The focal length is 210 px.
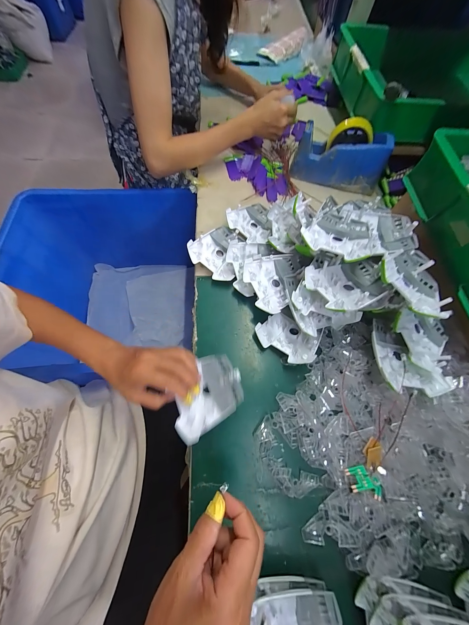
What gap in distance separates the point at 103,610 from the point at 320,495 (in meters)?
0.35

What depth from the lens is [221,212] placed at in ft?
1.60

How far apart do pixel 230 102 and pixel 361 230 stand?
2.182 feet

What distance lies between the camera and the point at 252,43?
2.599 feet

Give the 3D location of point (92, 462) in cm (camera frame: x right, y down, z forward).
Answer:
(-19.8, 20.9, 29.7)

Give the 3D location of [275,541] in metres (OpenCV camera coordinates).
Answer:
(0.052, 0.293, 0.271)

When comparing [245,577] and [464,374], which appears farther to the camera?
[464,374]

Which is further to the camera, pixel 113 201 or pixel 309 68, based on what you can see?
pixel 309 68

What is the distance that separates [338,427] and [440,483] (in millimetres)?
151

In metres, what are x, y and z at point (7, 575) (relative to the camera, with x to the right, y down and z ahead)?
(-0.189, 0.220, 0.177)

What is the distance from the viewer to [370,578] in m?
0.25

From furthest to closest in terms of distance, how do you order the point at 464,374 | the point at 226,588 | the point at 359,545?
the point at 464,374 > the point at 359,545 > the point at 226,588

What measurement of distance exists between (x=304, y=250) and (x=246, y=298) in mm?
130

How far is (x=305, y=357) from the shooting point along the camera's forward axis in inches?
13.00

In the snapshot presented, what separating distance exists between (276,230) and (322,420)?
0.33 m

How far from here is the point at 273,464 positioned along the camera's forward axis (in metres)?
0.30

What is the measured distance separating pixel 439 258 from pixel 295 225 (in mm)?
239

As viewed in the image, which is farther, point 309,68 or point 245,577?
point 309,68

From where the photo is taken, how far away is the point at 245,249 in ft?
1.31

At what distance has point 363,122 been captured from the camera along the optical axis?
42.5 cm

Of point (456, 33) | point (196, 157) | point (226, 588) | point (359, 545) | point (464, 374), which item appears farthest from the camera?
point (456, 33)

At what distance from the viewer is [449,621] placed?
0.688 feet

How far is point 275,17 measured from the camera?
90.1 cm
